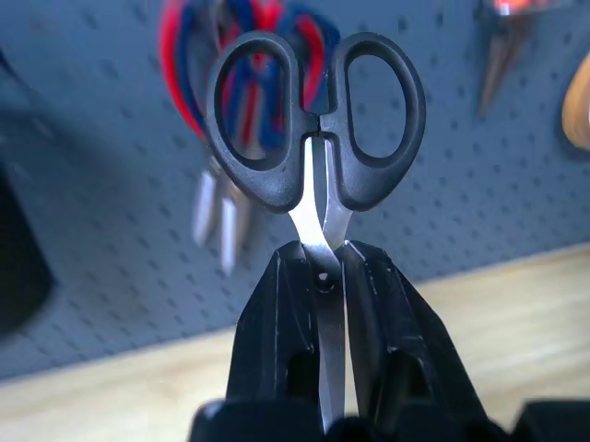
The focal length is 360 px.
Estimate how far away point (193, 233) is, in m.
0.28
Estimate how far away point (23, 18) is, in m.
0.18
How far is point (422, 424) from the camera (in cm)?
5.2
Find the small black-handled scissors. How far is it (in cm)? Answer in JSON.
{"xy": [277, 181], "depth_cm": 9.6}
